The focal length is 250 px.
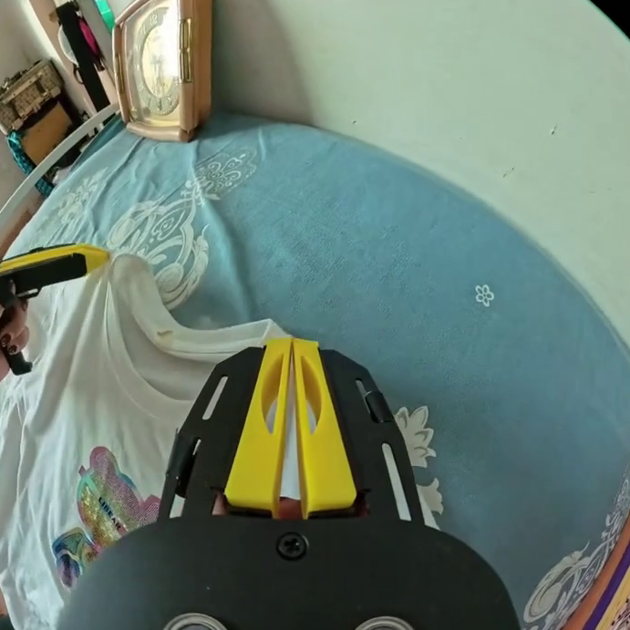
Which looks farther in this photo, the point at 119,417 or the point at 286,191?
the point at 286,191

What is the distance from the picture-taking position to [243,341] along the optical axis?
23.4 centimetres

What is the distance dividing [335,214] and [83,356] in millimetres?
380

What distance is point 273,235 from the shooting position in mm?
304

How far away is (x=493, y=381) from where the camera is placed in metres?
0.218

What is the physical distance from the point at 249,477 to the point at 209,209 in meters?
0.362

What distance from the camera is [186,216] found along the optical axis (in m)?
0.338

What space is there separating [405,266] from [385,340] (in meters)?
0.089

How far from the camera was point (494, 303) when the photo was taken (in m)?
0.249

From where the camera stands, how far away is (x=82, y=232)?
0.369 meters

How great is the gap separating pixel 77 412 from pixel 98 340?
10.3cm

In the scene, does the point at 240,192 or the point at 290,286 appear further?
the point at 240,192

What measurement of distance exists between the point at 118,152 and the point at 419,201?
0.735m

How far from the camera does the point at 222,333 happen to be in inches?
9.65

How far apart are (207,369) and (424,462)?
0.746ft

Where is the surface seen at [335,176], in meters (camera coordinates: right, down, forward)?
(0.031, -0.197, 0.339)

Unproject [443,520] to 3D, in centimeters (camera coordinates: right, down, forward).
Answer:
(12.7, 18.4, 17.2)

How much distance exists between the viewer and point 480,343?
0.234 meters

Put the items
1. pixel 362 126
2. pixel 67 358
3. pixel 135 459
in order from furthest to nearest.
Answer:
pixel 362 126
pixel 67 358
pixel 135 459

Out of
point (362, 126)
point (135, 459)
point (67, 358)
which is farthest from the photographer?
point (362, 126)

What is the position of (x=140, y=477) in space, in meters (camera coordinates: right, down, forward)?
(-0.185, 0.169, 0.193)

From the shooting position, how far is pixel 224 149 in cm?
39.7

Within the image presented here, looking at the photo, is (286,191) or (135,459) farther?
(286,191)
